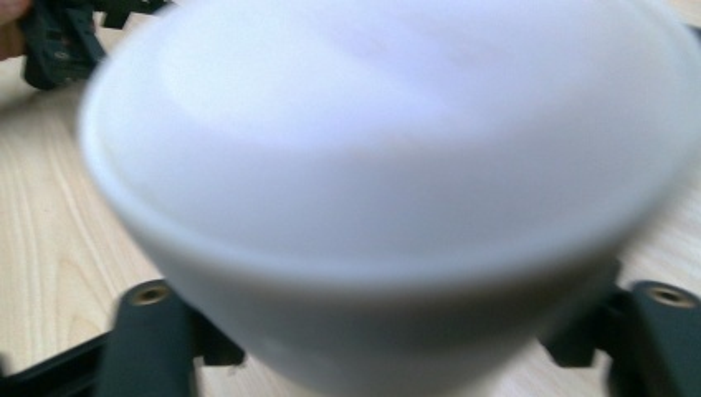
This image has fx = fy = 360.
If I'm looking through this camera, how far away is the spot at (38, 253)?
7.4 inches

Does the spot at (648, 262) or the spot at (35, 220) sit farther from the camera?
The spot at (35, 220)

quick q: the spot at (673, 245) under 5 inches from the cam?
No

